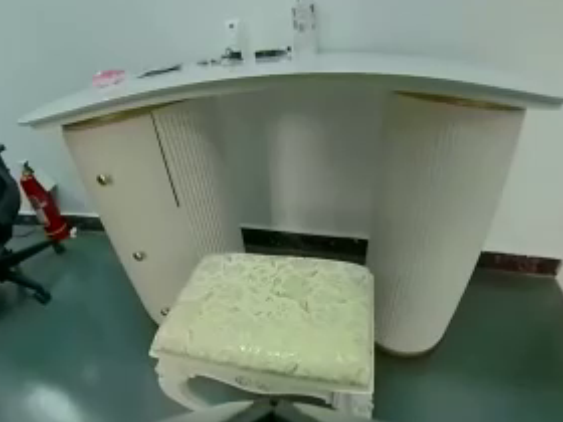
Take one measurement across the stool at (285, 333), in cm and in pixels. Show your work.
Actual size ≈ 34.3 cm
Edges: (160, 329), (373, 337)
Size in pixels = √((373 - 160)² + (337 - 329)²) = 213 px
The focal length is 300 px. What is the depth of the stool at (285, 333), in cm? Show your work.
Distance = focal length × actual size / size in pixels = 300 × 34.3 / 213 = 48.3 cm
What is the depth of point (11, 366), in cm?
91.4
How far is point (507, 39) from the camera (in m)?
0.62
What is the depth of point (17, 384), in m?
0.86
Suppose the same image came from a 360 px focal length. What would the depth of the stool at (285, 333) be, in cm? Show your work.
Distance = focal length × actual size / size in pixels = 360 × 34.3 / 213 = 58.0 cm
